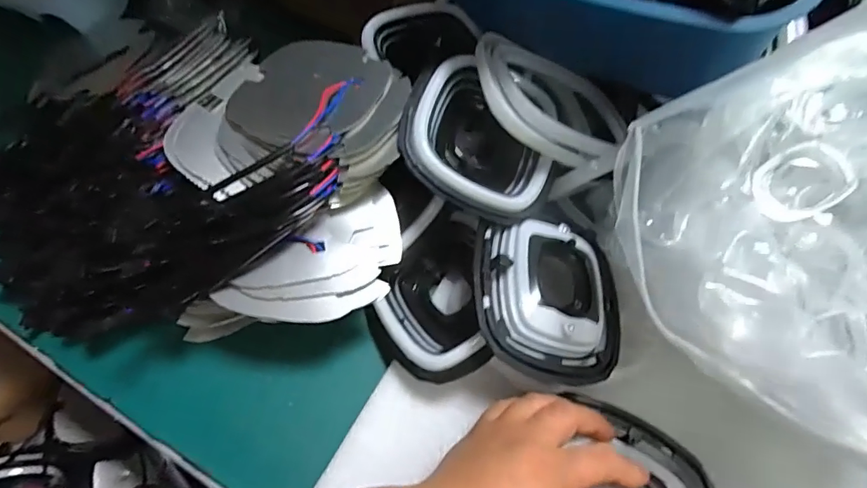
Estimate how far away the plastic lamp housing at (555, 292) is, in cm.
36.1
